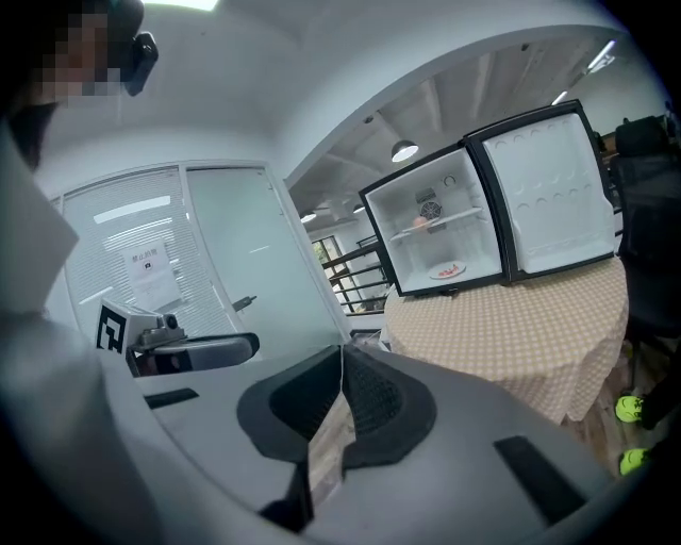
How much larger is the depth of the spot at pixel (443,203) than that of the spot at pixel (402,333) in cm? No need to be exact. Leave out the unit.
12
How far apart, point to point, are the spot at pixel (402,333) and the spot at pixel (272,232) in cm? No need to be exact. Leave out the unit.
161
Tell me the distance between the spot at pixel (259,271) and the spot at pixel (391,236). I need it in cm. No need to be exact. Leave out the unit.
127
